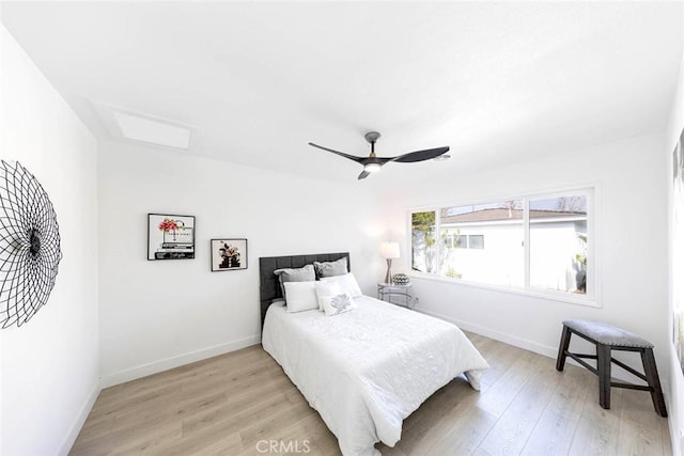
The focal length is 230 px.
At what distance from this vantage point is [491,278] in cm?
334

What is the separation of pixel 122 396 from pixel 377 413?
2.31 m

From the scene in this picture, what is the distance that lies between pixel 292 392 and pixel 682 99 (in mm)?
3412

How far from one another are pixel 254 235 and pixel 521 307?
11.7 feet

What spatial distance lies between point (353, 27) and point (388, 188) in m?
3.46

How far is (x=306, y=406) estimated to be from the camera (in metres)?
1.97

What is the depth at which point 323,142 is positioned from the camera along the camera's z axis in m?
2.29

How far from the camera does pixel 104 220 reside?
2207mm

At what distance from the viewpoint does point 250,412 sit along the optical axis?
1896mm

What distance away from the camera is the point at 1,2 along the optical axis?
37.3 inches

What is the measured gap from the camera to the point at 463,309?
3508 mm

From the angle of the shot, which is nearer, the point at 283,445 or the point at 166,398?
the point at 283,445

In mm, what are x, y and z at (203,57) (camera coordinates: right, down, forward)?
(-743, -918, 1244)

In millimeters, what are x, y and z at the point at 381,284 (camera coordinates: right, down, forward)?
(676, 981, 4016)

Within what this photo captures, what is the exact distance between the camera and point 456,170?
10.8 feet

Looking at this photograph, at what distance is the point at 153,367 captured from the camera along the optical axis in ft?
7.89

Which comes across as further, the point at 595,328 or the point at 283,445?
the point at 595,328

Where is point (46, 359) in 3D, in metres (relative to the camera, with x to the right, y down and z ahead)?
(-1.70, 0.75, 1.33)

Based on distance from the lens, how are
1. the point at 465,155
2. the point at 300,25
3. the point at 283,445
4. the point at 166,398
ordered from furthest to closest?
the point at 465,155 > the point at 166,398 > the point at 283,445 > the point at 300,25

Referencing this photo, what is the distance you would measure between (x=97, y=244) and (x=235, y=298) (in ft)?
4.65

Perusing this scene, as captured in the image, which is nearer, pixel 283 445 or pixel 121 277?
pixel 283 445

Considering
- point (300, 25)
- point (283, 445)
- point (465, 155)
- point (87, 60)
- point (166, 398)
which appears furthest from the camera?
point (465, 155)

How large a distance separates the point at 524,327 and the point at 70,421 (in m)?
4.36
